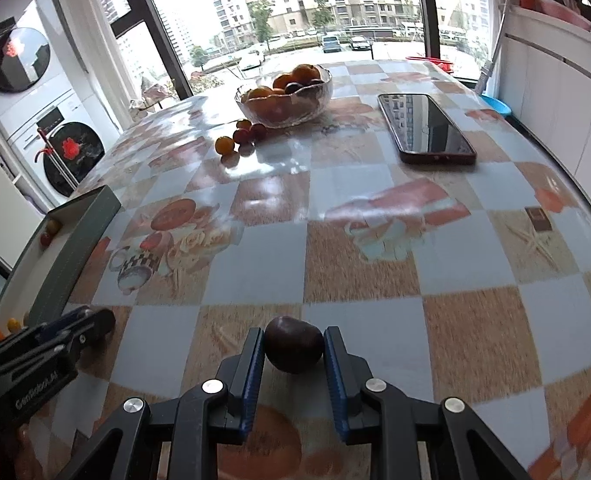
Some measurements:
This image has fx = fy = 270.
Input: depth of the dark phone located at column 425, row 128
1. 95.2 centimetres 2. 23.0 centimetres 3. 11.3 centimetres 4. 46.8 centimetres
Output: 2
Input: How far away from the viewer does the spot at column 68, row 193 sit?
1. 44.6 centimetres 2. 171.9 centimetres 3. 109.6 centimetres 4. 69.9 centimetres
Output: 3
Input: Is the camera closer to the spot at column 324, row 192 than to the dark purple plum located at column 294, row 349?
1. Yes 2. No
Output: 2
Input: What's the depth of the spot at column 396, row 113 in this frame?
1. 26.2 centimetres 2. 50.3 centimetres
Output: 1
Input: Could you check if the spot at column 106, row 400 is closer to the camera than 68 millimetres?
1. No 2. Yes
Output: 1
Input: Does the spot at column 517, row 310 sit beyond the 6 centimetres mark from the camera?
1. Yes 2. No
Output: 1
